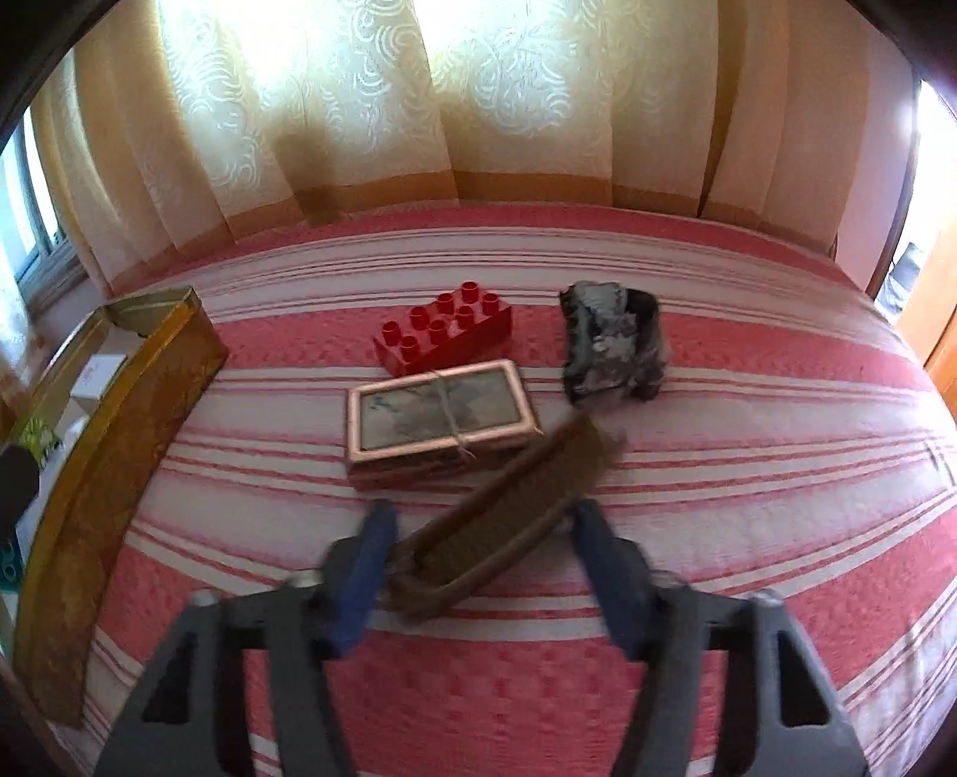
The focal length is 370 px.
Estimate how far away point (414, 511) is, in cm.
13.0
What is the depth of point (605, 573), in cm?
8.3
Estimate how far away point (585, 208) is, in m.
0.309
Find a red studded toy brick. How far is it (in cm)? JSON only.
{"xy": [453, 330], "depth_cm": 16.8}
